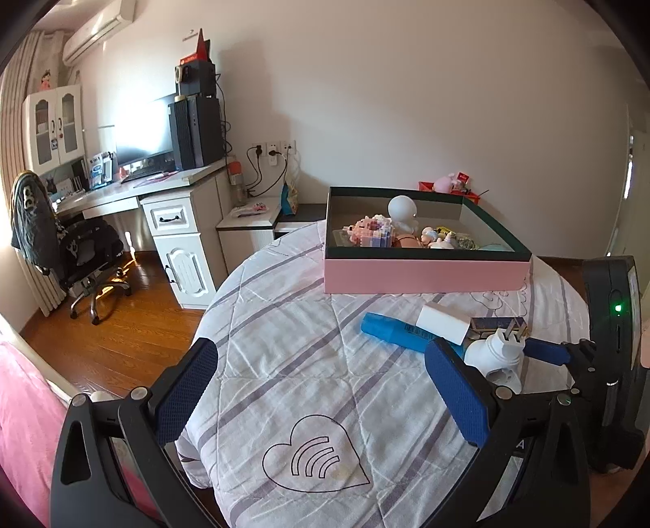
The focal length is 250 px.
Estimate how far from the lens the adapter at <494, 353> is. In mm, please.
Around 151 mm.

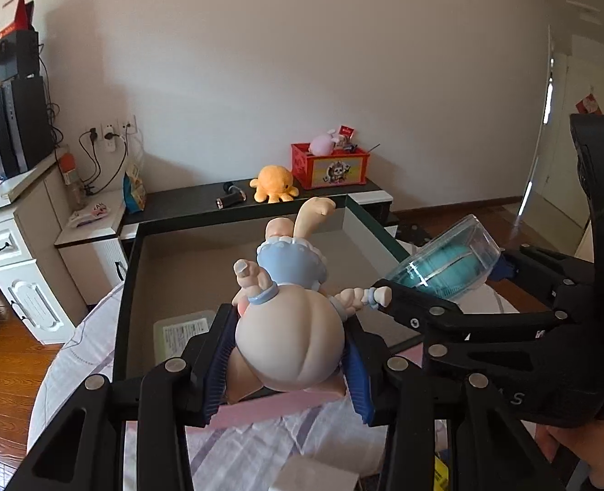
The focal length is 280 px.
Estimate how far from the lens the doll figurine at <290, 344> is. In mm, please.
Around 81 mm.

